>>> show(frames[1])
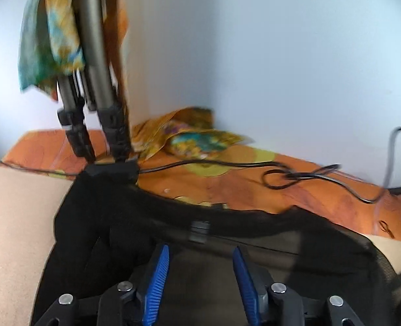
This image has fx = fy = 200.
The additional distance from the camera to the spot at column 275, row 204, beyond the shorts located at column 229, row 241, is 3.2 centimetres.
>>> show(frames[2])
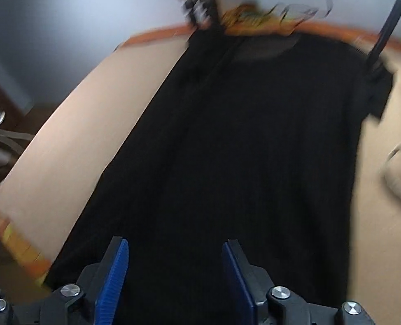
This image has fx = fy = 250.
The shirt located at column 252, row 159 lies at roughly 27.2 centimetres from the camera.
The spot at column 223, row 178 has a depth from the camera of 26.4 centimetres.
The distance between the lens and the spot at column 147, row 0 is 58.1 centimetres.
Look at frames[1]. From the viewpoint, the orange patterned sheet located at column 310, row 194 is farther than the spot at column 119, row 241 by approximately 5.1 centimetres.
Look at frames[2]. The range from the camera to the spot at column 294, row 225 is 21.4 centimetres.
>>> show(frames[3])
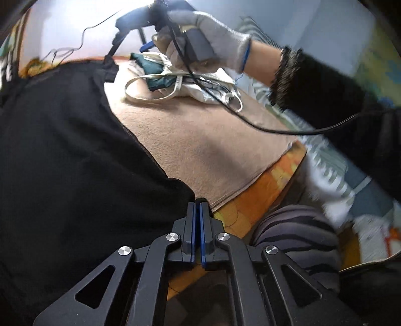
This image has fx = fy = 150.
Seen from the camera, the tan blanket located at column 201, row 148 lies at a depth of 19.9 centimetres.
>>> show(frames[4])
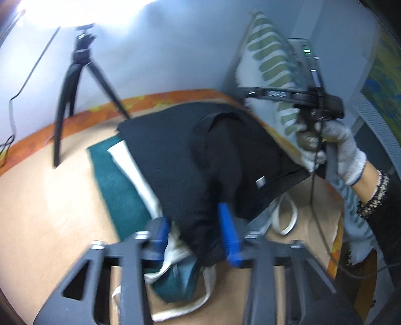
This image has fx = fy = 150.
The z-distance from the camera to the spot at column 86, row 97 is 21.9 centimetres.
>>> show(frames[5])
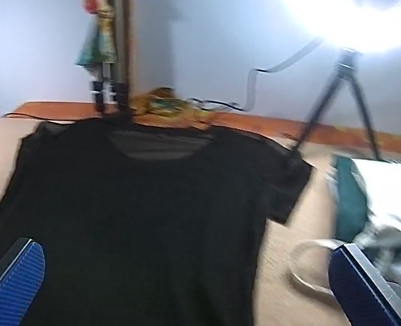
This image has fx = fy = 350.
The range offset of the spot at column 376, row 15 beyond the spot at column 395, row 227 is 9.8 centimetres.
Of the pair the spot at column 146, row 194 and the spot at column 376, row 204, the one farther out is the spot at column 146, row 194.
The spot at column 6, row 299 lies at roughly 8.2 centimetres from the camera.
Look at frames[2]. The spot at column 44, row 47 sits 89.6 centimetres from the camera.
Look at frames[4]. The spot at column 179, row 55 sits 30.0 centimetres from the camera.
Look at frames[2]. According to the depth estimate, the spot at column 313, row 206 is 21.9 centimetres from the camera.
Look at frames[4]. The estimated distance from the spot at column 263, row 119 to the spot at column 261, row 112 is 2.6 centimetres.
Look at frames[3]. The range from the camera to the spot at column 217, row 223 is 9.3 centimetres.
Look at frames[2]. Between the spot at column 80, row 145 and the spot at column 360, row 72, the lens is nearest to the spot at column 360, row 72.
